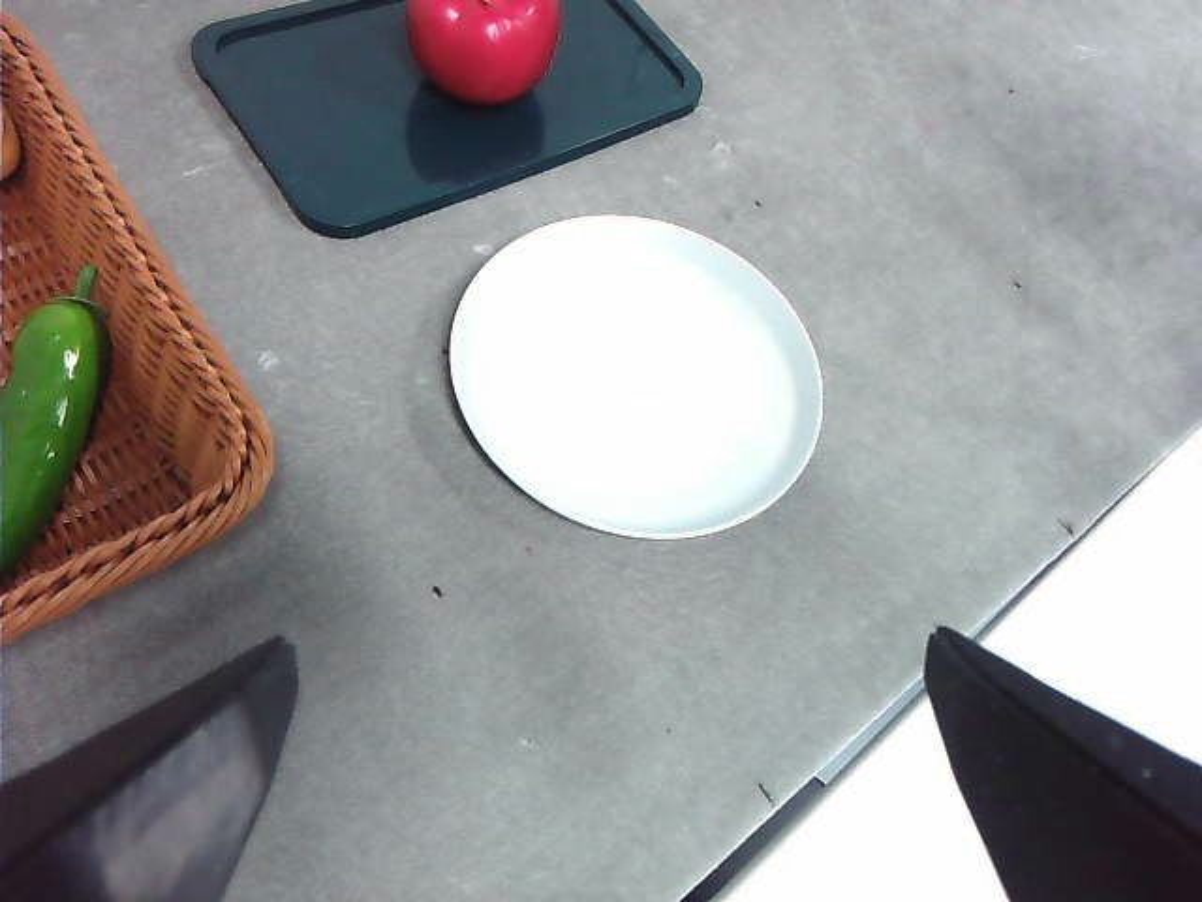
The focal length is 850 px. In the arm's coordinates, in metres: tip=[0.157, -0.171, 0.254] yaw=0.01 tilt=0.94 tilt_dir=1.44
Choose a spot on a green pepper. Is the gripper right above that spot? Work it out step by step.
Green pepper: at (42, 423)
Spot straight below the gripper: (509, 869)
Error right in the picture ~ -0.188 m
Error up in the picture ~ 0.144 m
Picture right, in the arm's axes = (cos(yaw), sin(yaw)) = (cos(0.01), sin(0.01)) = (1.000, 0.010)
Picture up, in the arm's axes = (-sin(yaw), cos(yaw)) = (-0.010, 1.000)
Move = error right * picture right + error up * picture up = -0.188 * (1.000, 0.010) + 0.144 * (-0.010, 1.000) = (-0.189, 0.142) m
Goal = tip + move = (0.157, -0.171) + (-0.189, 0.142) = (-0.032, -0.029) m
Length of the move = sqrt((-0.189)**2 + 0.142**2) = 0.236 m
Lined up (within 0.02 m)? 0.236 >= 0.02, so no
